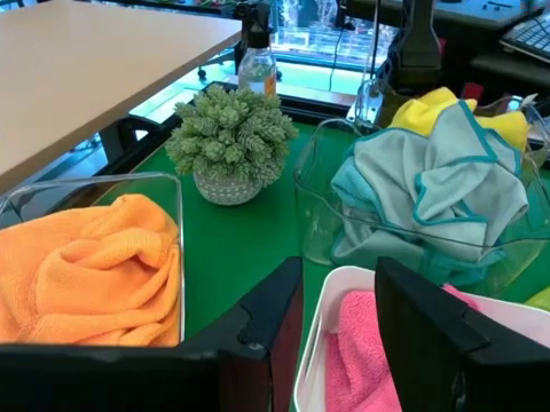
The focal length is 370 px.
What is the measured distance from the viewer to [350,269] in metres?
0.308

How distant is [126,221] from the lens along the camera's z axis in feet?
1.073

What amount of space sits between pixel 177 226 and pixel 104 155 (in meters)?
0.386

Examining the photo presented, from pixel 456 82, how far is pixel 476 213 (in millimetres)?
672

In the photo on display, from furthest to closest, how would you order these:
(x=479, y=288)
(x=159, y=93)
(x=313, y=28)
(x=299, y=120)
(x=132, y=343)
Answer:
(x=313, y=28) → (x=159, y=93) → (x=299, y=120) → (x=479, y=288) → (x=132, y=343)

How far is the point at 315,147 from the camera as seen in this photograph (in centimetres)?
60.7

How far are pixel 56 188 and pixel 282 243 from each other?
0.802 ft

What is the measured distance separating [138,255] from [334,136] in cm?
44.9

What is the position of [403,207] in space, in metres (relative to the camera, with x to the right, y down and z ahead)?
(0.132, 0.002, 0.372)

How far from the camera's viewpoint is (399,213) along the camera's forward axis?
0.369 metres

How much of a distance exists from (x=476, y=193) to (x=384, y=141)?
0.127 metres

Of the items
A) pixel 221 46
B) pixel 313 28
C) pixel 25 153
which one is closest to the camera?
pixel 25 153

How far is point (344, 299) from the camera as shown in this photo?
0.317 m

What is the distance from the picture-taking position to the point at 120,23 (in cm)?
112.0

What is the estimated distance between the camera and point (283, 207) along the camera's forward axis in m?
0.503

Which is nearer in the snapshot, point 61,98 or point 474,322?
point 474,322

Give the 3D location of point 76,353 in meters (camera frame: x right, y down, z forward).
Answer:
(-0.019, 0.014, 0.036)

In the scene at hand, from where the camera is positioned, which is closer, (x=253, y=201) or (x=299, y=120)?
(x=253, y=201)

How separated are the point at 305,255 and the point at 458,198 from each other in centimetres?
18.0

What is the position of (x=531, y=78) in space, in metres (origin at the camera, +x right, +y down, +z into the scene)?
(0.550, -0.275, 0.764)

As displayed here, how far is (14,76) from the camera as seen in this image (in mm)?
778

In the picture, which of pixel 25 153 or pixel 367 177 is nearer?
pixel 367 177

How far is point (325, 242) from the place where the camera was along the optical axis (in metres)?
0.443
